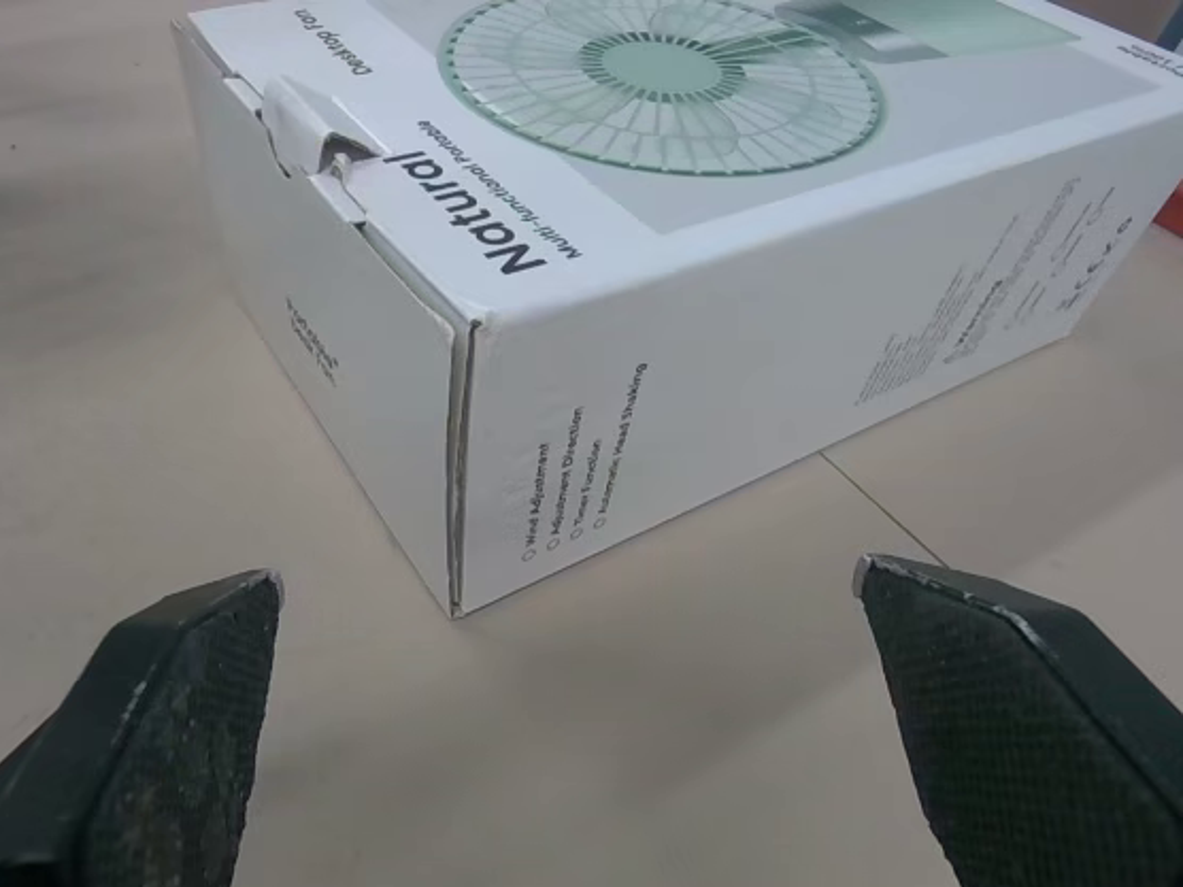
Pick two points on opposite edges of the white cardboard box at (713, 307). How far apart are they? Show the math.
Physical span ~ 27.0 cm
Edge pixels: (247, 307), (1084, 307)
Apparent span = 1084 - 247 = 837 px
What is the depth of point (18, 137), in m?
0.321
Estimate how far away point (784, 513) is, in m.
0.230
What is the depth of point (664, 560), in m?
0.216
